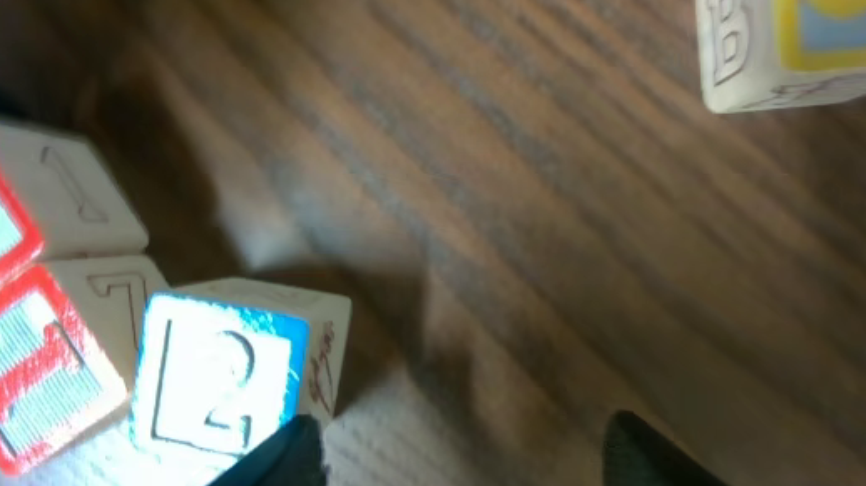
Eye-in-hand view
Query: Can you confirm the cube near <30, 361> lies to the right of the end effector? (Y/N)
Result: N
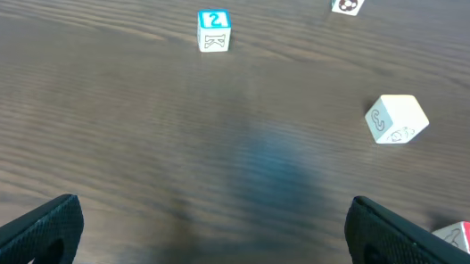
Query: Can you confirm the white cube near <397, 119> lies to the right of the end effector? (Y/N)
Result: Y
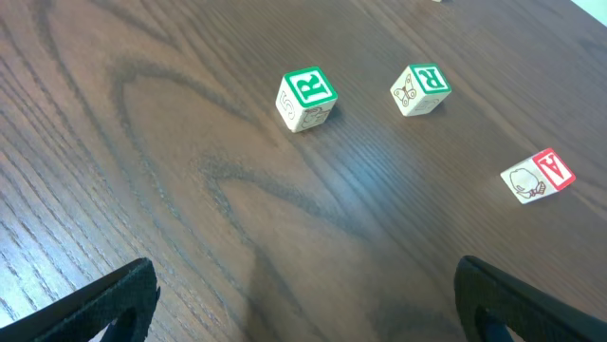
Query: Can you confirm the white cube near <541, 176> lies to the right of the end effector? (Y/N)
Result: Y
